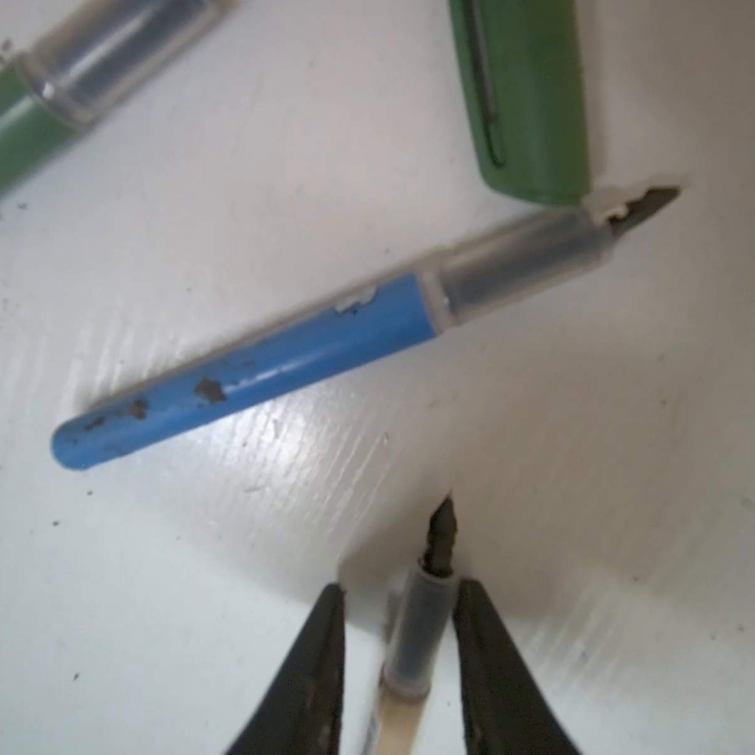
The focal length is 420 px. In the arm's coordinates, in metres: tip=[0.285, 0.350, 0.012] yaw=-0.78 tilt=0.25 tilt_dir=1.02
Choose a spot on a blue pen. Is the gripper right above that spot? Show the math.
Blue pen: pixel (468, 279)
Spot straight below the gripper: (396, 605)
Error right in the image ≈ 0.013 m
Error up in the image ≈ 0.068 m
Image right, in the arm's axes = (cos(yaw), sin(yaw)) = (cos(-0.78), sin(-0.78)) = (0.711, -0.703)
Image up, in the arm's axes = (-sin(yaw), cos(yaw)) = (0.703, 0.711)
Move = error right * image right + error up * image up = 0.013 * (0.711, -0.703) + 0.068 * (0.703, 0.711) = (0.057, 0.039) m
Target = tip + move = (0.285, 0.350) + (0.057, 0.039) = (0.342, 0.389) m
Length of the move = sqrt(0.057^2 + 0.039^2) = 0.069 m
Lined up (within 0.02 m)? 0.069 >= 0.02, so no
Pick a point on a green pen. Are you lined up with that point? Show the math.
Green pen: pixel (61, 85)
Spot straight below the gripper: (396, 605)
Error right in the image ≈ -0.051 m
Error up in the image ≈ 0.096 m
Image right, in the arm's axes = (cos(yaw), sin(yaw)) = (cos(-0.78), sin(-0.78)) = (0.711, -0.703)
Image up, in the arm's axes = (-sin(yaw), cos(yaw)) = (0.703, 0.711)
Move = error right * image right + error up * image up = -0.051 * (0.711, -0.703) + 0.096 * (0.703, 0.711) = (0.031, 0.104) m
Target = tip + move = (0.285, 0.350) + (0.031, 0.104) = (0.316, 0.454) m
Length of the move = sqrt(0.031^2 + 0.104^2) = 0.109 m
Lined up (within 0.02 m)? 0.109 >= 0.02, so no
